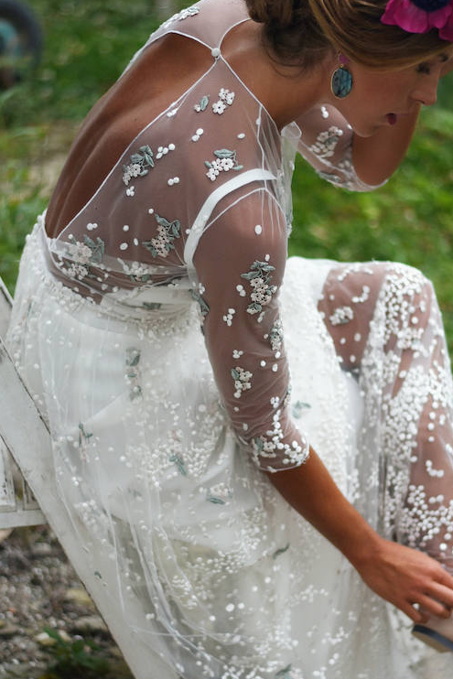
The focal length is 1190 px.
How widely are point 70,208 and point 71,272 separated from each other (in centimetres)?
11

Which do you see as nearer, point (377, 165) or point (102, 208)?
point (102, 208)

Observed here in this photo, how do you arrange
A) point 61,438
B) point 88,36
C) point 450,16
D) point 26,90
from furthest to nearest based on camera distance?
point 88,36, point 26,90, point 61,438, point 450,16

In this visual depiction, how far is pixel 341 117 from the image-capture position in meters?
2.17

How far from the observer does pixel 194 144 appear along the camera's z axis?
1.74 meters

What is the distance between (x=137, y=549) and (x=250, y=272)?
557 mm

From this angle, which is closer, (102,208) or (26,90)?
(102,208)

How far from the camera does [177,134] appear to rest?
5.74 feet

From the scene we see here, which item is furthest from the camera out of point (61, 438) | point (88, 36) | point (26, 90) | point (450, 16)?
point (88, 36)

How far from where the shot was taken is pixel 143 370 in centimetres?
197

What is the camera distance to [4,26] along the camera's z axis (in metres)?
5.55

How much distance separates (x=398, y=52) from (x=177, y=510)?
81 cm

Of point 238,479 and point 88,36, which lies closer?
point 238,479

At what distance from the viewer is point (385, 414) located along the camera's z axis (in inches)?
83.5

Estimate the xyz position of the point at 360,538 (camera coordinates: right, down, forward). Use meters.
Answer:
(0.22, 0.32, 1.92)

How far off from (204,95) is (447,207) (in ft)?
9.04

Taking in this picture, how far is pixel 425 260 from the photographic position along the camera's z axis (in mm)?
4038

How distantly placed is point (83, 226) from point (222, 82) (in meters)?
0.32

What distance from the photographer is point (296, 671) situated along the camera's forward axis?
80.3 inches

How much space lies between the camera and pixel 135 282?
1896mm

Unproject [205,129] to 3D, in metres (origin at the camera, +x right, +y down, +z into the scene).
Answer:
(-0.03, -0.30, 1.74)

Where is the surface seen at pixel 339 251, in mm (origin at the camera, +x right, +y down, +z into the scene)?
(390, -305, 4125)

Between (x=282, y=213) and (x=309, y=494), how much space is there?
17.6 inches
